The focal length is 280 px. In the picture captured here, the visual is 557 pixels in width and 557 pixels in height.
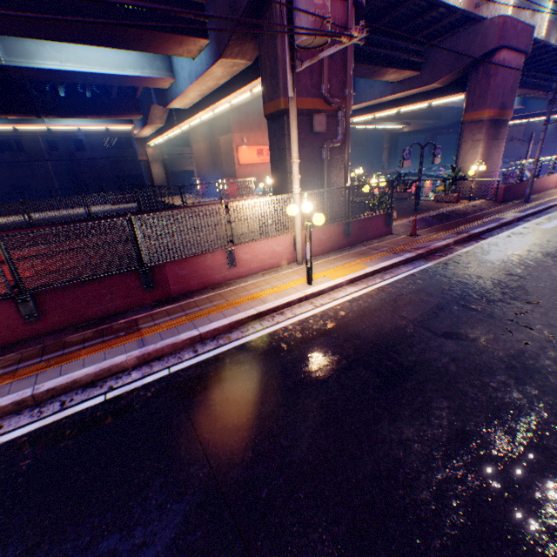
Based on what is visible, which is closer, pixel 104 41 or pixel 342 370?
pixel 342 370

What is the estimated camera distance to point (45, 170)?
37344mm

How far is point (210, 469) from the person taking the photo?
3.34m

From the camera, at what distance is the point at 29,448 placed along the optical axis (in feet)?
12.4

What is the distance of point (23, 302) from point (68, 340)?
1.14 metres

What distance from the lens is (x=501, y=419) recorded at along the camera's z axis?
368 cm

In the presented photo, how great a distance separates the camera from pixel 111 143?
40.9 m

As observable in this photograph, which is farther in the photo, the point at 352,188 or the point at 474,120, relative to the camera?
the point at 474,120

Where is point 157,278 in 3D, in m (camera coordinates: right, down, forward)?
(-3.05, 0.01, 7.05)

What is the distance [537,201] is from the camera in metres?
16.4

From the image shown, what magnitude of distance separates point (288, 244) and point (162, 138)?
26.0 meters

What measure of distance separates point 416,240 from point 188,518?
35.6 feet

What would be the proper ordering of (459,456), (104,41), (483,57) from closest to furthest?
1. (459,456)
2. (104,41)
3. (483,57)

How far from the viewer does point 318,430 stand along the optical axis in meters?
3.72

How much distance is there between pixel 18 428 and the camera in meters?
4.10

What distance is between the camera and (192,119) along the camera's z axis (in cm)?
1908

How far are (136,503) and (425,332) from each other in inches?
210

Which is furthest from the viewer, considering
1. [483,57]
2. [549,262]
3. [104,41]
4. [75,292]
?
[483,57]

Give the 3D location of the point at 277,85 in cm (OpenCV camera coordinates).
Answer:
(-4, -632, 913)

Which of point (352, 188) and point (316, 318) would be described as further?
point (352, 188)

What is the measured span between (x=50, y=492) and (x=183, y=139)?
51.3 meters

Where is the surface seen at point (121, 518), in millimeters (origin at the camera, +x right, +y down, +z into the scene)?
(-1653, 2522, 2930)

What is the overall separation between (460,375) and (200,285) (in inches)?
244
